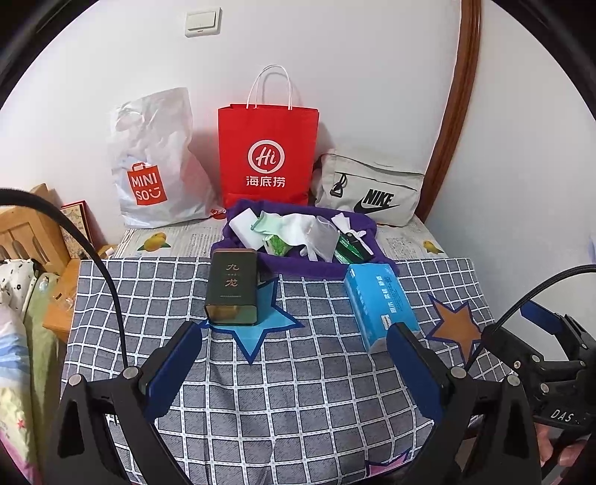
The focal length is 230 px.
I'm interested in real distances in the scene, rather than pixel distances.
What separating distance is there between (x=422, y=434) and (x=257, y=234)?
0.470 meters

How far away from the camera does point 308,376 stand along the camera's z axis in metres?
0.305

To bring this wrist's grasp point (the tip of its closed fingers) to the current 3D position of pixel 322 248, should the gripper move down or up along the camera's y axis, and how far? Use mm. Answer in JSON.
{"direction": "up", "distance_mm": 57}

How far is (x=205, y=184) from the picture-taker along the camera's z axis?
20.29 inches

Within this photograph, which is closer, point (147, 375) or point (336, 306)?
point (147, 375)

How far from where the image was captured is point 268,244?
439 millimetres

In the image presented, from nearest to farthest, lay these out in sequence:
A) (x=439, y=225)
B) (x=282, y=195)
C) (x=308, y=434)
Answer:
(x=308, y=434)
(x=282, y=195)
(x=439, y=225)

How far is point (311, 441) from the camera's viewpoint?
0.774ft

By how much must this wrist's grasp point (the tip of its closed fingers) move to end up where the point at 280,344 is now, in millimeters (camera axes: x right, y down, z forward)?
(-20, 98, 212)

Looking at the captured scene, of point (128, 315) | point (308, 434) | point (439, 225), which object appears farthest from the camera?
point (439, 225)

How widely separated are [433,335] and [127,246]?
27.71 inches

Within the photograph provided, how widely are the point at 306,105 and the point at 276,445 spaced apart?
0.729 metres

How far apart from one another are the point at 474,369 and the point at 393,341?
1.371 ft

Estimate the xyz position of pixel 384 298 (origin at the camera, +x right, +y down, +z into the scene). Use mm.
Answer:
(152, 65, 357)

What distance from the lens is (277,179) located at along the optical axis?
53.8 cm

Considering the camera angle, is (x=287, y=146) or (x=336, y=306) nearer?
(x=336, y=306)

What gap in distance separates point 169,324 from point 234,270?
148mm

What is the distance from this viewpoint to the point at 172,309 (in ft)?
1.166

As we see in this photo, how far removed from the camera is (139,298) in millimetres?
357

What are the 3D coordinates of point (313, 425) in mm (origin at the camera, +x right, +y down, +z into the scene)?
(27, 228, 255)

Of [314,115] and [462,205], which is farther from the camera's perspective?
[462,205]

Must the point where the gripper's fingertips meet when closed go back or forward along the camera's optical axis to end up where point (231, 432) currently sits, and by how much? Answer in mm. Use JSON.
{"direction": "forward", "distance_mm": 100}

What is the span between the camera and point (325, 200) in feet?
1.950

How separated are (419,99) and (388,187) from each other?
0.353m

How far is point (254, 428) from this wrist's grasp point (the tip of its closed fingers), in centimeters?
22.7

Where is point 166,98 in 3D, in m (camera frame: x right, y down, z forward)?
(-0.243, -0.306, 0.305)

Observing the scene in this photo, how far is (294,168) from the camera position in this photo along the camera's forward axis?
522 millimetres
